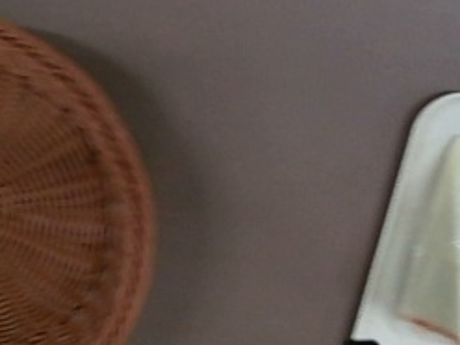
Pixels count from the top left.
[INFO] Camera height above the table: 20 inches
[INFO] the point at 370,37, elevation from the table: 0 inches
